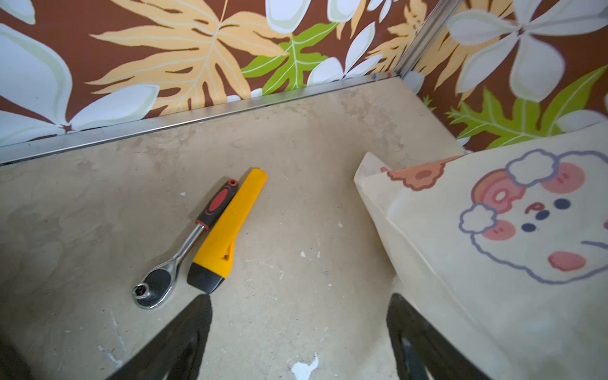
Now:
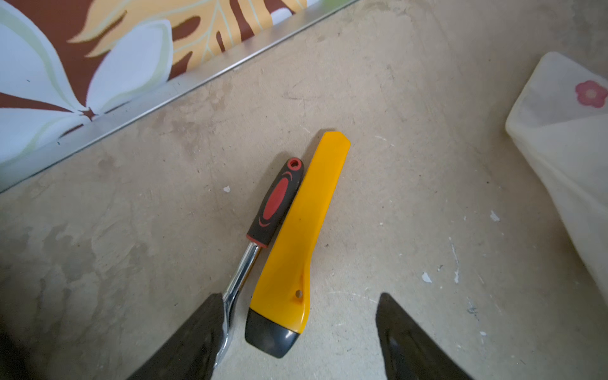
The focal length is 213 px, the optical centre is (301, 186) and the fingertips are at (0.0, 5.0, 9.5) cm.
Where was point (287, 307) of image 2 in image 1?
[218, 262]
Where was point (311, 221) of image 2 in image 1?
[239, 214]
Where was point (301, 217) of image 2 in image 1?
[233, 212]
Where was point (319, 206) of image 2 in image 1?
[244, 207]
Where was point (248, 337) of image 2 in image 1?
[189, 281]
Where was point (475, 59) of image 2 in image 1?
[338, 146]
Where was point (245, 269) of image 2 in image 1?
[191, 240]
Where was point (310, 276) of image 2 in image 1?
[234, 248]
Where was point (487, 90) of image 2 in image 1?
[343, 162]
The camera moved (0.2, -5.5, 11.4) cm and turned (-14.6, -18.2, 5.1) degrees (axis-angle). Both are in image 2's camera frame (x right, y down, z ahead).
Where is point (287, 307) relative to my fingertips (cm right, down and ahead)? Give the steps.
Match in image 1: (218, 262)
Lens distortion: small
Without the rotation = (218, 262) rotated by (14.6, 18.2, -5.1) degrees = (296, 205)
Shift in y = 205 - 307 = -102 px
Pixels from centre = 205 - 186 = 19 px
Depth = (focal length * move down - pixels from centre * move ahead) / shift = (213 * (-5.5) - 19 * 11.4) / (-102) = (-1171.5 - 216.6) / (-102) = -1388.1 / (-102) = 13.6 cm
Right of the camera ≈ -0.9 cm
Down from the camera ≈ 7.2 cm
Offset = (right, down, depth) - fingertips = (-0.9, 7.2, 13.6) - (0.0, 5.0, 9.5) = (-0.9, 2.2, 4.1) cm
Would the fingertips close on that exact spot? no
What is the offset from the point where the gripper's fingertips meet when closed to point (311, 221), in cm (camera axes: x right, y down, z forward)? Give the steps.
Match in image 1: (239, 214)
Lens distortion: small
Without the rotation = (239, 214) rotated by (14.6, 18.2, -5.1) degrees = (309, 161)
Shift in y = 161 - 221 = -60 px
Pixels from centre = 161 - 186 = -25 px
Depth = (focal length * move down - pixels from centre * move ahead) / shift = (213 * (-5.5) - (-25) * 11.4) / (-60) = (-1171.5 - (-285)) / (-60) = -886.5 / (-60) = 14.8 cm
Right of the camera ≈ 0.7 cm
Down from the camera ≈ 2.2 cm
Offset = (right, down, depth) - fingertips = (0.7, 2.2, 14.8) - (0.0, 5.0, 9.5) = (0.7, -2.8, 5.3) cm
Would the fingertips close on that exact spot? no
